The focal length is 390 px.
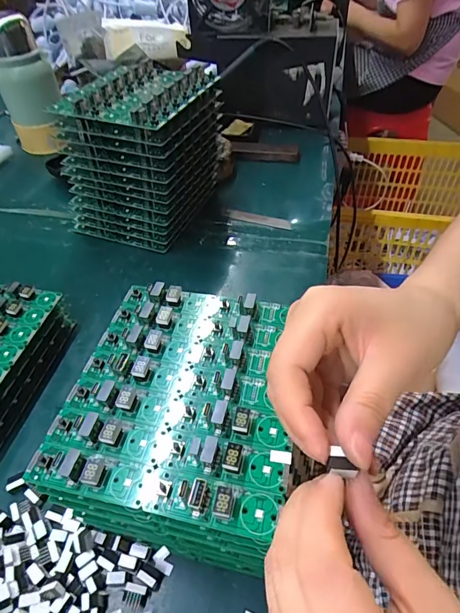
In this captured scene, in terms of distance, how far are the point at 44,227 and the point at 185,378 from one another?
37.0cm

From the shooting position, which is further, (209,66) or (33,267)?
(209,66)

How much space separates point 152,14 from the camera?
757mm

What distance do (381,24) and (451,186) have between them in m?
0.575

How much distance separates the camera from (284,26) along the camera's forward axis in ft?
1.890

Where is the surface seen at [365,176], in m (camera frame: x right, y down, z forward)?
(0.472, -0.453, 1.370)

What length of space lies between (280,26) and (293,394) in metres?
0.612

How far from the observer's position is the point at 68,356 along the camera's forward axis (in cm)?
37.5

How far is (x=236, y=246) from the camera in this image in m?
0.473

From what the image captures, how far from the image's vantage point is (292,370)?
0.167 metres

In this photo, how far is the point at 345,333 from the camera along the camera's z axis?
0.596 ft

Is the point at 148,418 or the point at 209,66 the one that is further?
the point at 209,66

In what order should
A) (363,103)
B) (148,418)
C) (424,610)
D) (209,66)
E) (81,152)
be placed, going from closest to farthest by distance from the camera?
(424,610) < (148,418) < (81,152) < (209,66) < (363,103)

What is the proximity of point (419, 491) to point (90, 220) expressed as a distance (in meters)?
0.443

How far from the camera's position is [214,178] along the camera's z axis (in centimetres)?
53.6

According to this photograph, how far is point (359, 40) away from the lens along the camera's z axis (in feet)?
3.849

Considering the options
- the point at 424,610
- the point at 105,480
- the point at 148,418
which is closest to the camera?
the point at 424,610

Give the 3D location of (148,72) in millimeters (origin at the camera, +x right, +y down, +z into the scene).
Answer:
(-94, -271, 455)

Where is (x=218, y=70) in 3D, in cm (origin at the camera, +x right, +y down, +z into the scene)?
(-1.8, -36.6, 61.1)

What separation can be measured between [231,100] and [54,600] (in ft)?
2.151

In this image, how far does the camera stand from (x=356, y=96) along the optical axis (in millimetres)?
1245

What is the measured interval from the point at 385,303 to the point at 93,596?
0.796ft

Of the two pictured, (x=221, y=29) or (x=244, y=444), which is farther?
(x=221, y=29)
